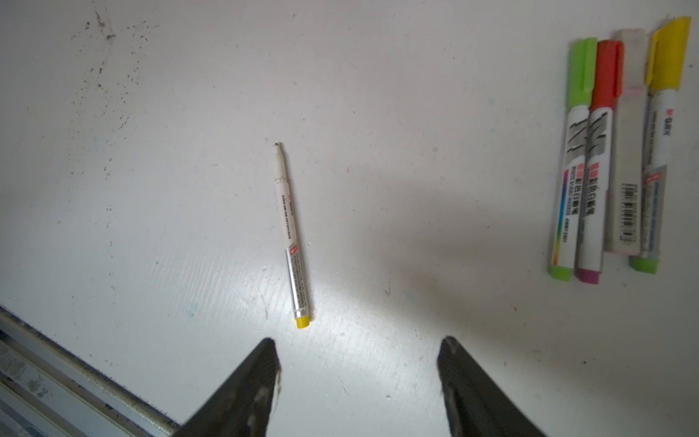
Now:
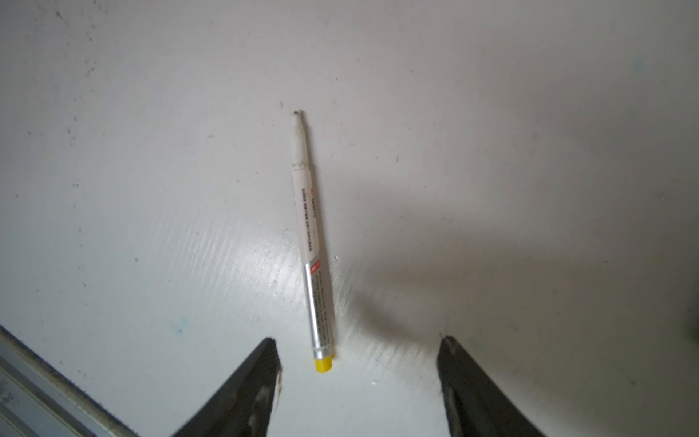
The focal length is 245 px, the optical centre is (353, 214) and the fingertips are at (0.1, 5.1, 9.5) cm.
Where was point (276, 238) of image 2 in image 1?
[265, 234]
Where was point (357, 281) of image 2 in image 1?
[325, 258]
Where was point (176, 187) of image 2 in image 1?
[188, 204]
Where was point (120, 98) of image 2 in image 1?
[145, 142]
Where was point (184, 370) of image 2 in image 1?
[195, 346]
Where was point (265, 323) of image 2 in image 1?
[259, 299]
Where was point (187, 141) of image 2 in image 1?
[197, 169]
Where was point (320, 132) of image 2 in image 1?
[294, 155]
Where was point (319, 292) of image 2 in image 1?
[297, 268]
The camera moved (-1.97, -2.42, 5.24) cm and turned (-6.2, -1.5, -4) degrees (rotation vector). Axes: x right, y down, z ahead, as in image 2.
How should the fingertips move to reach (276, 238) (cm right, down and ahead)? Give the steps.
In image 1: (265, 234)
Lens distortion: small
Corrected for the turn = (265, 234) rotated by (6.2, 1.5, 4) degrees = (272, 202)
Parallax in y = 202 - 238 = -36 px
Pixels from centre = 202 - 214 = -12 px
Depth = (focal length * move down - pixels from centre * move ahead) / parallax = (245 * (-2.42) - (-12) * 5.24) / (-36) = (-592.9 - (-62.88)) / (-36) = -530.02 / (-36) = 14.7 cm
Right of the camera = (x - centre x) * depth / focal length = (276 - 353) * 14.7 / 245 = -4.6 cm
Down from the camera = (y - centre y) * depth / focal length = (238 - 214) * 14.7 / 245 = 1.4 cm
Offset = (right, down, depth) - fingertips = (-4.6, 1.4, 14.7) - (0.1, 5.1, 9.5) = (-4.7, -3.7, 5.2) cm
Between the fingers? no
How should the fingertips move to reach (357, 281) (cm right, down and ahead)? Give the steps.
In image 1: (325, 258)
Lens distortion: small
Corrected for the turn = (325, 258) rotated by (6.2, 1.5, 4) degrees = (330, 229)
Parallax in y = 229 - 281 = -52 px
Pixels from centre = 229 - 214 = 15 px
Depth = (focal length * move down - pixels from centre * move ahead) / parallax = (245 * (-2.42) - 15 * 5.24) / (-52) = (-592.9 - 78.6) / (-52) = -671.5 / (-52) = 12.9 cm
Right of the camera ≈ 0.2 cm
Down from the camera ≈ 3.3 cm
Offset = (right, down, depth) - fingertips = (0.2, 3.3, 12.9) - (0.1, 5.1, 9.5) = (0.1, -1.8, 3.4) cm
Between the fingers? no
